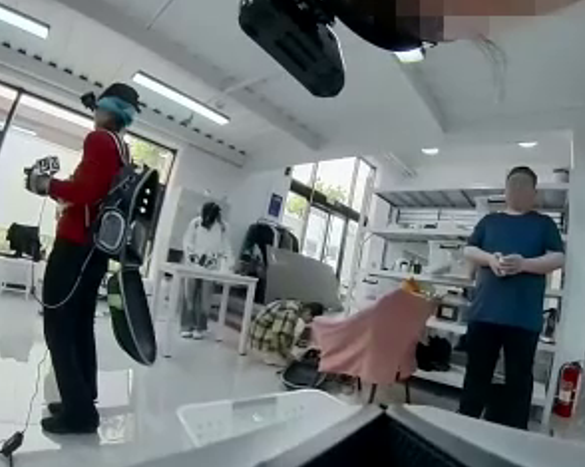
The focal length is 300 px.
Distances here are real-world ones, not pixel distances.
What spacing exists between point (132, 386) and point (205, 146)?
4.250 metres

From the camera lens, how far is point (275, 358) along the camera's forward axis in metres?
2.808

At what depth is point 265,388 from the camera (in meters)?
2.099

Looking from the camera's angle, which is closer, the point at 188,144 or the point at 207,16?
the point at 207,16

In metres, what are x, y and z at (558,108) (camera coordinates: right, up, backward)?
(2.518, 1.345, -2.112)

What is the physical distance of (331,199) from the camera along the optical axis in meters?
6.984

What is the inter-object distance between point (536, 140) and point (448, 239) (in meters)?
1.536

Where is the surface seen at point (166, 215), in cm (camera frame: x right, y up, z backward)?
(-201.9, 29.3, -489.2)

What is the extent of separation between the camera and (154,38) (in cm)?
277.4

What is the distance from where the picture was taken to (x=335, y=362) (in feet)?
6.095

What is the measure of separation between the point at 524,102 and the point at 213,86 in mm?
3288

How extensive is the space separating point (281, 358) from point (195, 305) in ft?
3.906

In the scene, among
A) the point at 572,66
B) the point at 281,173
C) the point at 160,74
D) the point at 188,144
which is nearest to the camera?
the point at 572,66

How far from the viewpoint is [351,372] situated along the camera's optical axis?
173.8 cm

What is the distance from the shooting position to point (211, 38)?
278.9cm

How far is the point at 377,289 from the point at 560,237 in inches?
67.43

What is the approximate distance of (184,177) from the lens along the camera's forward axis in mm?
5197

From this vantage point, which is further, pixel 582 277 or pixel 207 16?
pixel 207 16

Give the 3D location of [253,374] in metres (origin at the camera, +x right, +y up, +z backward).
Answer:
(-0.356, -1.140, -2.365)

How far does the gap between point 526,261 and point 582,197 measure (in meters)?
1.495

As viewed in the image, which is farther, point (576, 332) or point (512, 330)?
point (576, 332)

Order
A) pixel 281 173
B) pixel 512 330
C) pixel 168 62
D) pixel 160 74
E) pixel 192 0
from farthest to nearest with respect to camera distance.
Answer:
pixel 281 173 > pixel 160 74 > pixel 168 62 > pixel 192 0 > pixel 512 330

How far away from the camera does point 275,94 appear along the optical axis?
3566 mm
